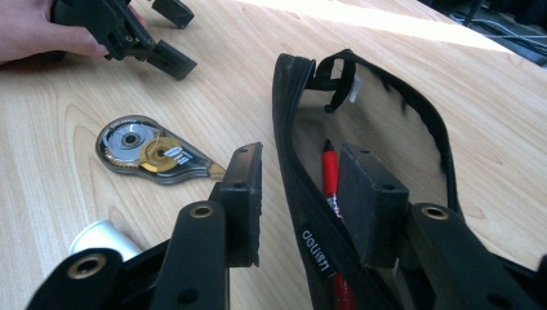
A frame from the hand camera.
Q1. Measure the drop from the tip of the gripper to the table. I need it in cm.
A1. 9.1 cm.

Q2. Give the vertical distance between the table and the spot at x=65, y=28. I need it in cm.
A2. 4.9 cm.

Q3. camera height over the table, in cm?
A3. 18.6 cm.

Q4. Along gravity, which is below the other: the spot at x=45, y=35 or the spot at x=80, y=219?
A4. The spot at x=80, y=219.

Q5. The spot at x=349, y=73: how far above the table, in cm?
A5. 4.7 cm.

